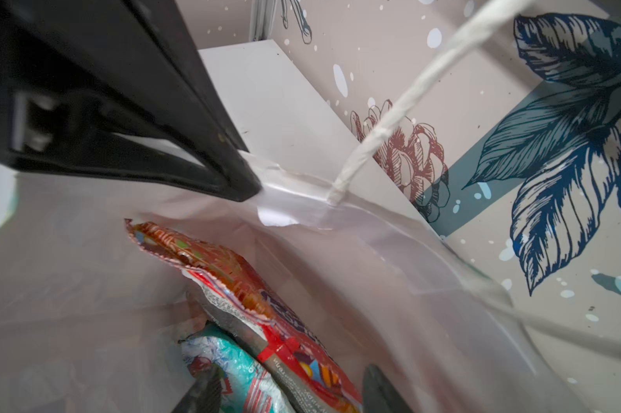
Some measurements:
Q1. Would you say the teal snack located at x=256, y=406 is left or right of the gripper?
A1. left

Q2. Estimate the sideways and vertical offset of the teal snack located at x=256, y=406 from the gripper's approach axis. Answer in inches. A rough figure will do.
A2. 1 inch left / 5 inches down

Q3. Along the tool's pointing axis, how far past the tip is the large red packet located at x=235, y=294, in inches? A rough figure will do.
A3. 2 inches

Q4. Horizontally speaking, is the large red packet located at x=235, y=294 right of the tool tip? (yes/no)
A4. no

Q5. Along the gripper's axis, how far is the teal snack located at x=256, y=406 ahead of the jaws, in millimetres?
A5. 70 millimetres

